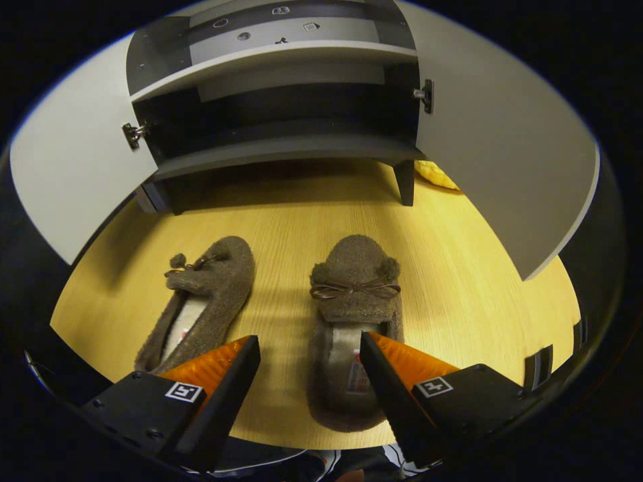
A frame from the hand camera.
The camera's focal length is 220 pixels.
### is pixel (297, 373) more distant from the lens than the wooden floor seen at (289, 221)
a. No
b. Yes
a

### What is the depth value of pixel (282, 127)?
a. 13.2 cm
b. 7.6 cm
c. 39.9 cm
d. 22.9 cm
c

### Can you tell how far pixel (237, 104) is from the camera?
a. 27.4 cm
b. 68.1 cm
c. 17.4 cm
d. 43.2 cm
d

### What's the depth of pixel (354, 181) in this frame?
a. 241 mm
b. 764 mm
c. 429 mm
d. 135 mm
c

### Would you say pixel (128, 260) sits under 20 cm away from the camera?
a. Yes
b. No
b

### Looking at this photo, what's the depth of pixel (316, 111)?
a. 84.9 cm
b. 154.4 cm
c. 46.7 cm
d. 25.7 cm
c

